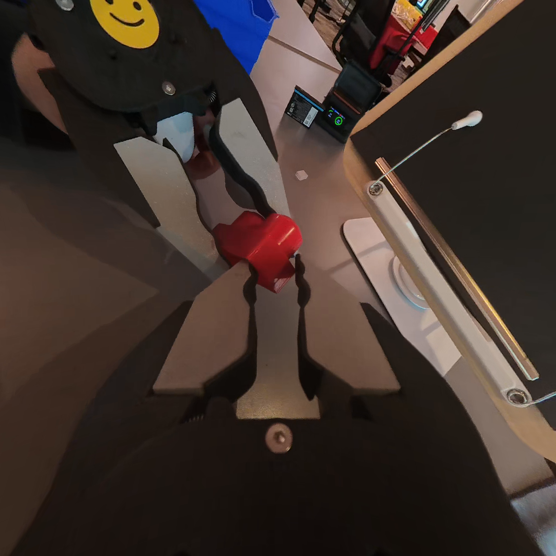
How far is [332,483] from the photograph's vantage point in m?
0.043

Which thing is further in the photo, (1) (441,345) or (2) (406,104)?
(1) (441,345)

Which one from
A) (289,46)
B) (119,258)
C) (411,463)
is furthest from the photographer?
(289,46)

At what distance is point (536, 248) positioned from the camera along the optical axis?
0.574 ft

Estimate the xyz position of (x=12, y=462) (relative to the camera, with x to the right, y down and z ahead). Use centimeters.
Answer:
(-12.7, 8.8, 11.2)

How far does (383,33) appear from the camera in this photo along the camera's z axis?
1758 millimetres

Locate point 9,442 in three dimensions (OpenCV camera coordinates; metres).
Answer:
(-0.131, 0.080, 0.113)

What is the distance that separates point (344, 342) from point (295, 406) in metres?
0.135

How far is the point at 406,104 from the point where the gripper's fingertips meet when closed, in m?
0.194

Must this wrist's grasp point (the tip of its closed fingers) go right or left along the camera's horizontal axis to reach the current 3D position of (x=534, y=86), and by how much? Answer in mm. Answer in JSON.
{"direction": "right", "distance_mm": 193}

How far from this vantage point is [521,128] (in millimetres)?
178

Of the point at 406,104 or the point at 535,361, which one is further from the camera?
the point at 406,104

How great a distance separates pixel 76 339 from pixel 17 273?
2.14 inches

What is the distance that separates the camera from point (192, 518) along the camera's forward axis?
3.9 centimetres

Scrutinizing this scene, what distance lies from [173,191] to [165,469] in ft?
0.387

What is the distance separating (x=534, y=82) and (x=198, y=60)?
0.243 meters

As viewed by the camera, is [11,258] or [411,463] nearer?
[411,463]

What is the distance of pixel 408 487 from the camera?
0.141ft

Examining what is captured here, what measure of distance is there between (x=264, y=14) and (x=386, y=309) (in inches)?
15.26

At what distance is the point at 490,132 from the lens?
0.611 ft

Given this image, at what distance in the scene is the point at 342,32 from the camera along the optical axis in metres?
2.053

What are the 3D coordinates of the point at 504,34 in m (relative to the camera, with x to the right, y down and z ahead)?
(0.177, -0.191, 0.183)

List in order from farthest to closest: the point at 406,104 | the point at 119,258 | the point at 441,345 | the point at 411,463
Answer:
the point at 441,345, the point at 406,104, the point at 119,258, the point at 411,463

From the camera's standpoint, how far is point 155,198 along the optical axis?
119 millimetres

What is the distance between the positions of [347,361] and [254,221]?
4.19 inches

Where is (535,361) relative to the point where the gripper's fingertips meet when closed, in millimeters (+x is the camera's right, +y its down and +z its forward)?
(195, 78, 23)

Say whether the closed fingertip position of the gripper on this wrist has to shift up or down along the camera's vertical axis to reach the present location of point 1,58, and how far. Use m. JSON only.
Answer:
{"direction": "up", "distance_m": 0.112}
